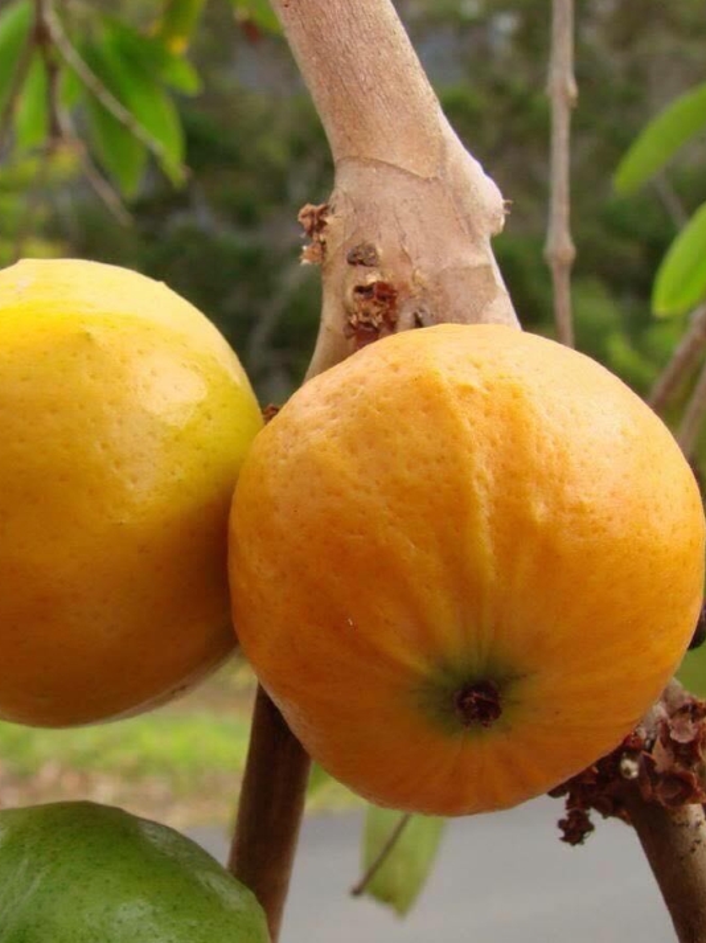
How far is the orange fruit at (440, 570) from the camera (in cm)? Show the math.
Endpoints: (461, 324), (461, 817)
Physical size: about 4.2 cm
Size in pixels = 817 - 324 = 493 px
Focal length: about 2370 px
Depth = focal length * physical size / size in pixels = 2370 * 4.2 / 493 = 20.2 cm
